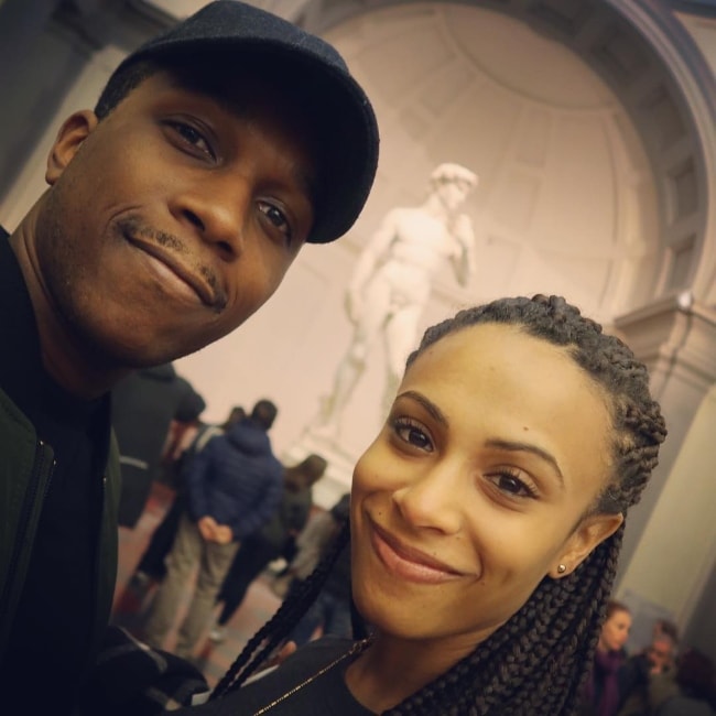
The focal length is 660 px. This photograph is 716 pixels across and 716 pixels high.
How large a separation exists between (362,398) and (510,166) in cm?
309

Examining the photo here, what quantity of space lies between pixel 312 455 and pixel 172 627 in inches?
42.6

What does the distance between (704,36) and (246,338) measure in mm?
5094

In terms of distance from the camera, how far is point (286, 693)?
2.99ft

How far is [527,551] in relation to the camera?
0.80 m

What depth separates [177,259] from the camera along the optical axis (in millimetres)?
801

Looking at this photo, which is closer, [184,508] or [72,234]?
[72,234]

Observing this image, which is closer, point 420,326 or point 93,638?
point 93,638

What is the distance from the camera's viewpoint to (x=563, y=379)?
826mm

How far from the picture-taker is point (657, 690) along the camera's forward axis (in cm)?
277

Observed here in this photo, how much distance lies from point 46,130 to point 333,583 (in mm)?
3381

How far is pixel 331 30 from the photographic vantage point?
620 cm

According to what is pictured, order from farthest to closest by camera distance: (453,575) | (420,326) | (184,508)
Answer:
1. (420,326)
2. (184,508)
3. (453,575)

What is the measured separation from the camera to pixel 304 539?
316 cm

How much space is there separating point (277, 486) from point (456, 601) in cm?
215

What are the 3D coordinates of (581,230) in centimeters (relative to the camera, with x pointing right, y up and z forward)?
(256, 146, 759)

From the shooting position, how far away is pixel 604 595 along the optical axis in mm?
908

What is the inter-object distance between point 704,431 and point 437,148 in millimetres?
4048

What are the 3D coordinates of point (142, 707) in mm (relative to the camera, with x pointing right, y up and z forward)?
(-306, -498, 943)

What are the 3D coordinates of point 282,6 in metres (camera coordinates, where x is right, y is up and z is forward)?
(-0.56, 2.61, 4.92)

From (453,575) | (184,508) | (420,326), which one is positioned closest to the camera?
(453,575)

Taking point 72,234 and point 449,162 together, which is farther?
point 449,162

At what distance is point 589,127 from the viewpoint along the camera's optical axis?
7.09 meters
